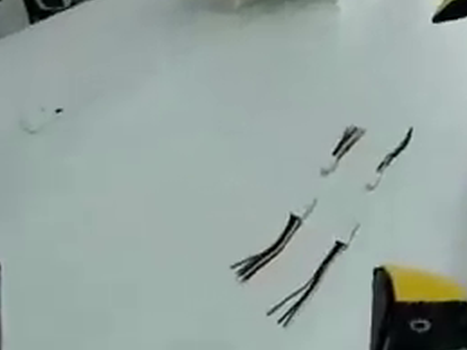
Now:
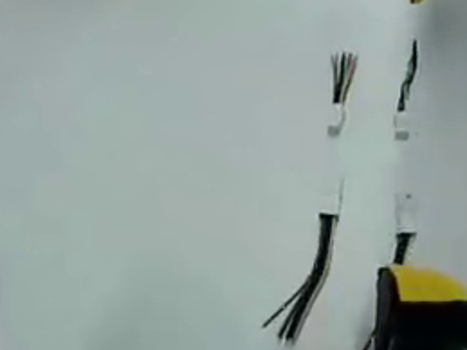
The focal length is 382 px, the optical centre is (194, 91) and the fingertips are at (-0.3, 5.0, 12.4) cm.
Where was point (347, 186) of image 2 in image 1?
[317, 206]
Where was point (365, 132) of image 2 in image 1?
[345, 178]
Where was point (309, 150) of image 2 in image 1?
[302, 179]
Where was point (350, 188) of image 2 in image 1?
[318, 209]
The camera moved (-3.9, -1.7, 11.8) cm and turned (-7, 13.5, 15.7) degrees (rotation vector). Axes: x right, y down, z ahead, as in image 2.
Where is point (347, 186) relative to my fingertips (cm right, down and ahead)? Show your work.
Same point in image 1: (317, 206)
Lens distortion: large, but it has little effect on this depth
With the camera's turn undone = (317, 206) rotated by (7, -13.5, -15.7) degrees = (240, 130)
Shift in x = 240 - 347 = -107 px
Pixels from centre = 240 - 194 = 46 px
Depth = (focal length × move right - pixels from centre × move ahead) / shift = (382 × (-3.9) - 46 × 11.8) / (-107) = (-1489.8 - 542.8) / (-107) = -2032.6 / (-107) = 19.0 cm
Right of the camera ≈ 8.3 cm
Down from the camera ≈ 5.1 cm
Offset = (right, down, depth) - fingertips = (8.3, 5.1, 19.0) - (-0.3, 5.0, 12.4) = (8.6, 0.1, 6.6) cm
Between the fingers? no
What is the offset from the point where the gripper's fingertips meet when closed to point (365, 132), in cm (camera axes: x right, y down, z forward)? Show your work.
Same point in image 1: (345, 178)
Lens distortion: large, but it has little effect on this depth
With the camera's turn undone = (345, 178) rotated by (7, -13.5, -15.7) degrees = (258, 98)
Shift in x = 258 - 365 = -107 px
Pixels from centre = 258 - 194 = 64 px
Depth = (focal length × move right - pixels from centre × move ahead) / shift = (382 × (-3.9) - 64 × 11.8) / (-107) = (-1489.8 - 755.2) / (-107) = -2245 / (-107) = 21.0 cm
Right of the camera ≈ 10.1 cm
Down from the camera ≈ 2.4 cm
Offset = (right, down, depth) - fingertips = (10.1, 2.4, 21.0) - (-0.3, 5.0, 12.4) = (10.4, -2.6, 8.6) cm
Between the fingers? no
